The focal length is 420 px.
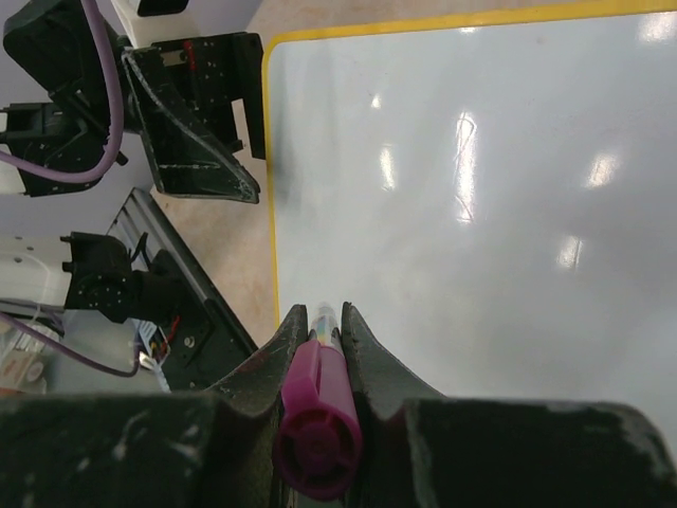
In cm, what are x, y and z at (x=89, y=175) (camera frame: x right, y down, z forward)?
(-20.6, -6.8, 33.9)

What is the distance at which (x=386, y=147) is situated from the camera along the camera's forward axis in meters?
0.224

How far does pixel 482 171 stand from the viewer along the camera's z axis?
188 millimetres

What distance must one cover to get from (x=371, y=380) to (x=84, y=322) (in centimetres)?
80.2

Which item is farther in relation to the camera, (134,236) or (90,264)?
(134,236)

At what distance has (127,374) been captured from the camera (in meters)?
0.581

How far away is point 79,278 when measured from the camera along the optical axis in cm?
43.8

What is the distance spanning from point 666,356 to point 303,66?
229 millimetres

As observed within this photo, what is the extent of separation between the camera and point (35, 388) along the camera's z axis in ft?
2.438

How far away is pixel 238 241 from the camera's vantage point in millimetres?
530

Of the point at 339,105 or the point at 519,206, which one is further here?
the point at 339,105

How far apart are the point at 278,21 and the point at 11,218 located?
1.765ft

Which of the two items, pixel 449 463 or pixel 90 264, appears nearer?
pixel 449 463

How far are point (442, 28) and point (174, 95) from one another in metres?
0.179

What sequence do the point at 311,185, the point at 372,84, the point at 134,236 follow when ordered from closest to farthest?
1. the point at 372,84
2. the point at 311,185
3. the point at 134,236

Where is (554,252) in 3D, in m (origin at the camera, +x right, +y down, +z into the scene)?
(0.093, -0.002, 0.177)

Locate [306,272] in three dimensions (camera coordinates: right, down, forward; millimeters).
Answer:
(-24, 11, 307)

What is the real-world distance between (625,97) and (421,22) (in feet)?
0.300

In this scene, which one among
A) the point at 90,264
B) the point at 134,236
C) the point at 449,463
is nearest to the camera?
the point at 449,463

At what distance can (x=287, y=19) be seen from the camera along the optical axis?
611mm

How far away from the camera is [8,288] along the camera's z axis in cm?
41.4

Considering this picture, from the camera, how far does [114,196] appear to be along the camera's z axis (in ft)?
2.470

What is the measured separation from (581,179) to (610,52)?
1.75 inches
